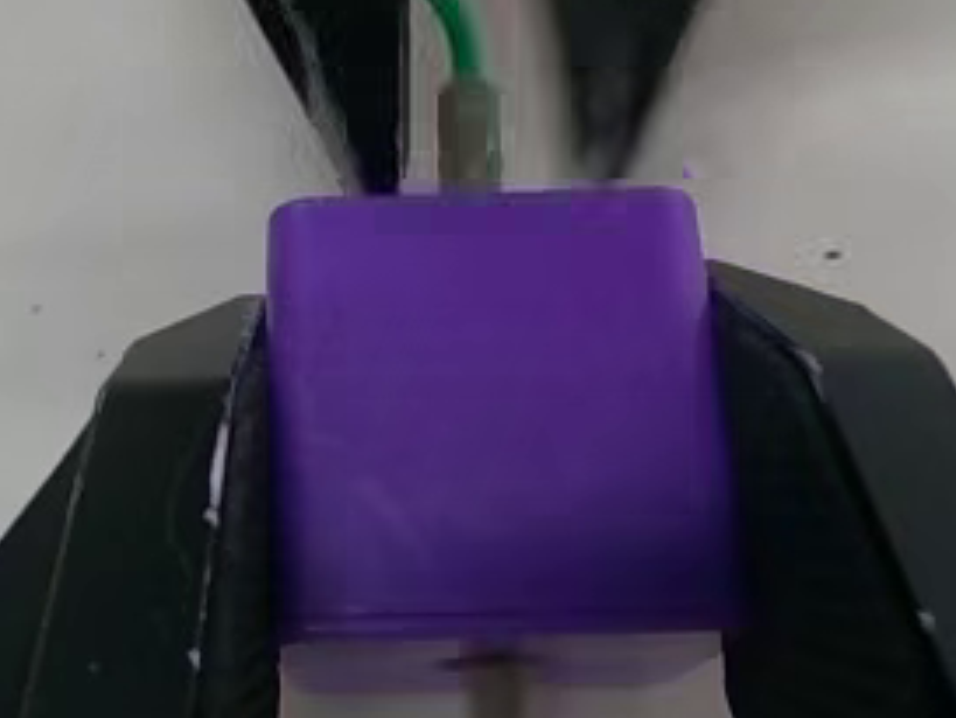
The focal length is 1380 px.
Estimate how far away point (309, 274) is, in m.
0.09
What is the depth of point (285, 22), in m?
0.09
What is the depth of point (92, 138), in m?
0.12
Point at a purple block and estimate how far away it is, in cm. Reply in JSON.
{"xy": [492, 359], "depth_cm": 8.4}
